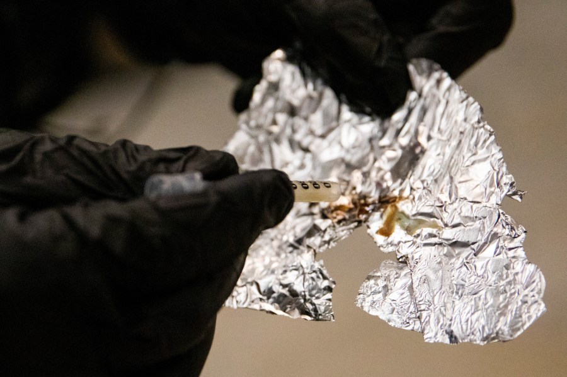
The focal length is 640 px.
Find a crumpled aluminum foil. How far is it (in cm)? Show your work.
Location: (399, 208)
Edge pixels: (248, 110), (540, 314)
Apparent span = sqrt((540 - 248)^2 + (314 - 110)^2) = 356 px
Physical span ≈ 12.0 cm
Distance = focal length * physical span / apparent span = 640 * 12.0 / 356 = 21.6 cm
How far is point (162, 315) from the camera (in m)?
0.17
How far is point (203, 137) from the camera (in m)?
0.30
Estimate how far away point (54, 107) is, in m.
0.31
